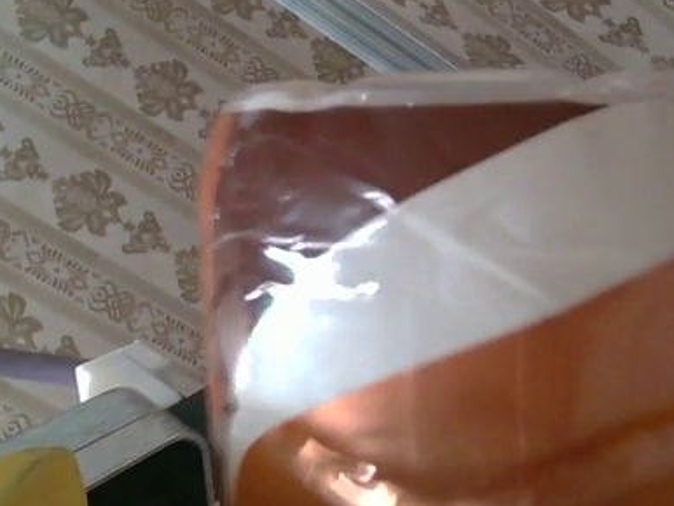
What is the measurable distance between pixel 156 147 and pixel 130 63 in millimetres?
92

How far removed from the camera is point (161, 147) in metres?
0.701

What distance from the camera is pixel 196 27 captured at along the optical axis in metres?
0.724

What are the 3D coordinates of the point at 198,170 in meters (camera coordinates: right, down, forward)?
(-0.143, -0.086, 0.710)

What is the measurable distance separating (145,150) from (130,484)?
61.6 cm

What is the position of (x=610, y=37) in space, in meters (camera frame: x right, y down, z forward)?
(0.251, -0.198, 0.603)

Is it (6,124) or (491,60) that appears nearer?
(6,124)

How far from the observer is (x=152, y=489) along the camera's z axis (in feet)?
0.403

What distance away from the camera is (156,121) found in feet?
2.303

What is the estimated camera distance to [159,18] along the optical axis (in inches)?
28.06

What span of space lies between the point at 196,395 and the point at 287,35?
675 millimetres

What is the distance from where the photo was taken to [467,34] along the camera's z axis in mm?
704

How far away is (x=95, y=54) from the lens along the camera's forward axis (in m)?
0.691

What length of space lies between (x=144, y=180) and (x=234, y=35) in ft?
0.616

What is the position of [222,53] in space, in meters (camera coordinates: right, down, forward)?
(-0.123, -0.216, 0.729)

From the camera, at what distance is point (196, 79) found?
2.356 ft

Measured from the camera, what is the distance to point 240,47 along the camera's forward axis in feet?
2.410

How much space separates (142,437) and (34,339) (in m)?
0.585

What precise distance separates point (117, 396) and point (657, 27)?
58.0 centimetres
